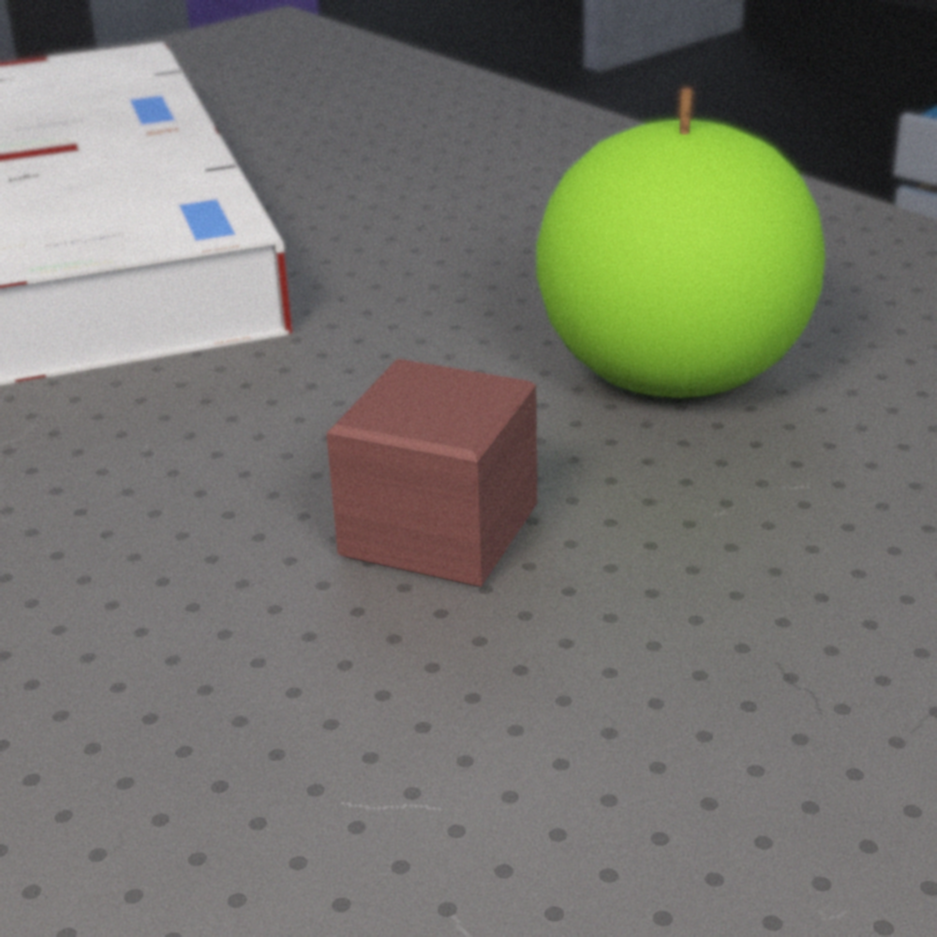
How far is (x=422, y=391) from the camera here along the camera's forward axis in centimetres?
31.6

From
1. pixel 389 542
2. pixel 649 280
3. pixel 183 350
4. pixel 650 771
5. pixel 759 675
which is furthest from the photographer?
pixel 183 350

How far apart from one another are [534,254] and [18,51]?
6.841ft

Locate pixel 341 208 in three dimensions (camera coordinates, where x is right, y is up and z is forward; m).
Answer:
(-0.041, 0.083, 0.487)

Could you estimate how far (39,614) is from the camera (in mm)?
309

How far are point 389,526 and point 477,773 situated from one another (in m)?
0.06

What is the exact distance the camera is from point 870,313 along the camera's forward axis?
41.2cm

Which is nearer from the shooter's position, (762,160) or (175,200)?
(762,160)

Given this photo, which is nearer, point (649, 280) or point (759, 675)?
point (759, 675)

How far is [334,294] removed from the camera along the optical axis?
1.419ft

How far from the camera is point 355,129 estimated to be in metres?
0.55

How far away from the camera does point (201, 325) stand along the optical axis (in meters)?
0.41

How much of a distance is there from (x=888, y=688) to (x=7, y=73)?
385mm

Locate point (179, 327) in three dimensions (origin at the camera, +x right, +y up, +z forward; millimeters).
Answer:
(-76, 37, 403)

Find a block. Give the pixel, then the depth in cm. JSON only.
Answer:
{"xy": [435, 470], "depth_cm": 29.9}

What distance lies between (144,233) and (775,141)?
266.6 centimetres

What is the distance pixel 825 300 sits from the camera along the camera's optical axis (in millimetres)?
420

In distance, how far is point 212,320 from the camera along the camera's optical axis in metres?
0.41
